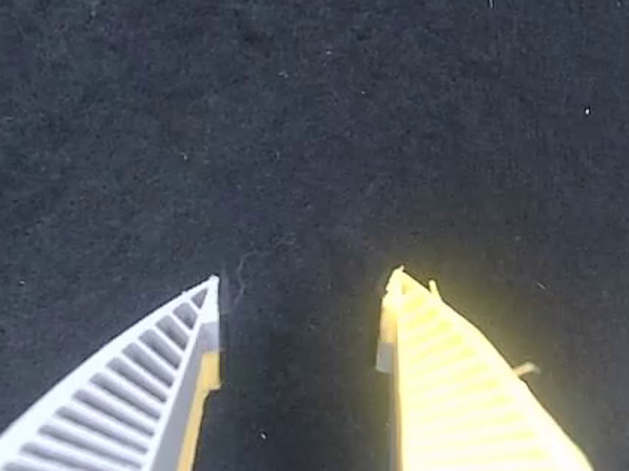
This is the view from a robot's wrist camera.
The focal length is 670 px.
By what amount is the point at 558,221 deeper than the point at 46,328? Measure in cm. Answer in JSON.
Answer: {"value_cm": 4.9}
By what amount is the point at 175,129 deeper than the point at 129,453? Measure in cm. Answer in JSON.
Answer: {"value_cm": 7.8}
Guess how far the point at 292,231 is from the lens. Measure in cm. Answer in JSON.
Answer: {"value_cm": 17.6}
